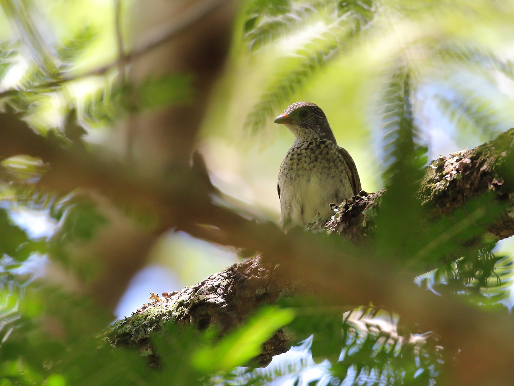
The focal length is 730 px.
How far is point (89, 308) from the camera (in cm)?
27.3
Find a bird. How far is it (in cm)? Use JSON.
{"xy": [312, 167], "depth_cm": 56.1}
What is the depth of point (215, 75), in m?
0.624
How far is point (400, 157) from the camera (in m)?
0.238
